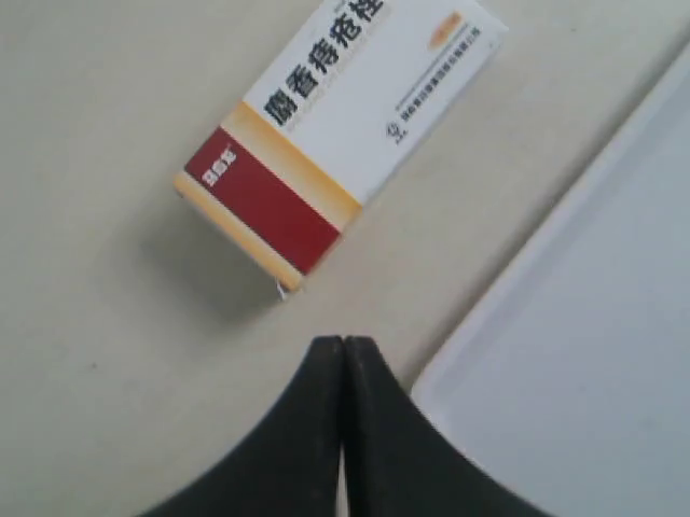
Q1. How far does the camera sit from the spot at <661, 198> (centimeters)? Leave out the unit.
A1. 21.4

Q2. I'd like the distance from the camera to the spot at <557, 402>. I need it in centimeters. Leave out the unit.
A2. 21.5

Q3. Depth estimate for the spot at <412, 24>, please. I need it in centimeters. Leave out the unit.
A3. 19.3

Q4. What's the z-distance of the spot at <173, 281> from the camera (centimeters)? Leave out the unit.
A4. 22.0

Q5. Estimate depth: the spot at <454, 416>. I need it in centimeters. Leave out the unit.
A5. 21.5

